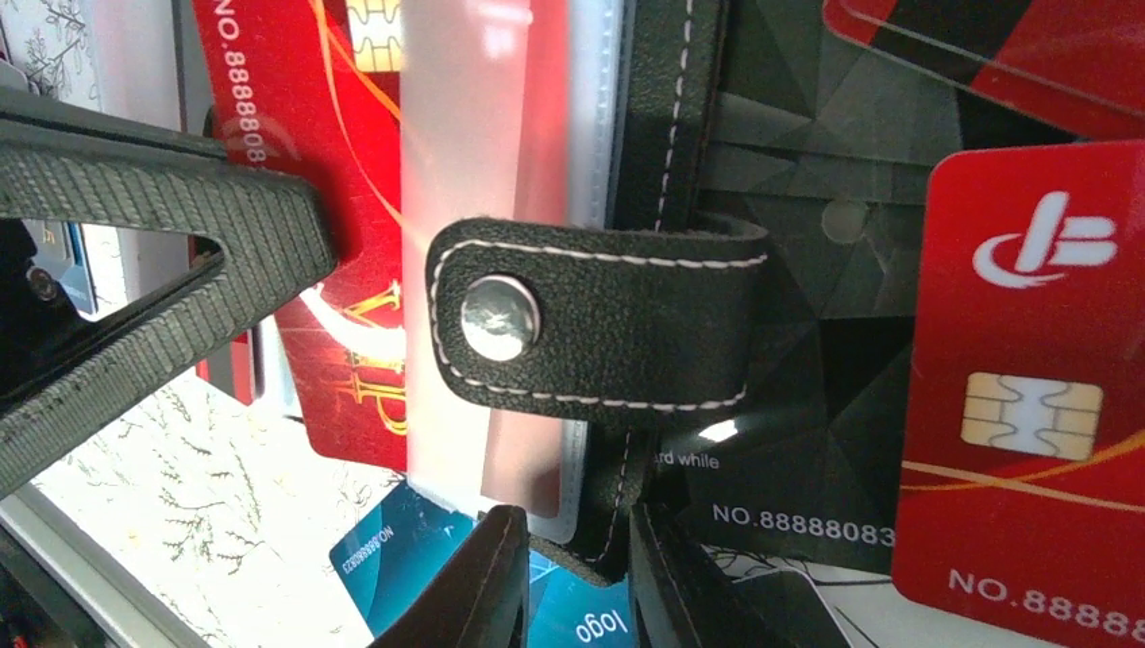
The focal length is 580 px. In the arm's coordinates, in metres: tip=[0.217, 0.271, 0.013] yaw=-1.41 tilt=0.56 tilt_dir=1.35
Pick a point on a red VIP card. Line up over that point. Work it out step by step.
Red VIP card: at (1020, 546)
Spot straight below the gripper: (586, 535)
Offset right in the image ≈ 0.056 m
Offset up in the image ≈ 0.015 m
Image right, in the arm's axes = (cos(yaw), sin(yaw)) = (cos(-1.41), sin(-1.41)) = (0.160, -0.987)
Image up, in the arm's axes = (-sin(yaw), cos(yaw)) = (0.987, 0.160)
Move = offset right × image right + offset up × image up = 0.056 × (0.160, -0.987) + 0.015 × (0.987, 0.160) = (0.024, -0.053) m
New position = tip + move = (0.217, 0.271) + (0.024, -0.053) = (0.241, 0.218) m
Distance to move = √(0.024² + (-0.053)²) = 0.058 m
Lined up before the move (within 0.02 m)? 0.058 ≥ 0.02, so no
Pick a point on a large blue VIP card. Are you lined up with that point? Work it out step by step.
Large blue VIP card: at (392, 554)
Spot straight below the gripper: (586, 535)
Offset right in the image ≈ -0.054 m
Offset up in the image ≈ -0.025 m
Image right, in the arm's axes = (cos(yaw), sin(yaw)) = (cos(-1.41), sin(-1.41)) = (0.160, -0.987)
Image up, in the arm's axes = (-sin(yaw), cos(yaw)) = (0.987, 0.160)
Move = offset right × image right + offset up × image up = -0.054 × (0.160, -0.987) + (-0.025) × (0.987, 0.160) = (-0.033, 0.049) m
New position = tip + move = (0.217, 0.271) + (-0.033, 0.049) = (0.184, 0.320) m
Distance to move = √((-0.033)² + 0.049²) = 0.059 m
Lined up (within 0.02 m)? 0.059 ≥ 0.02, so no
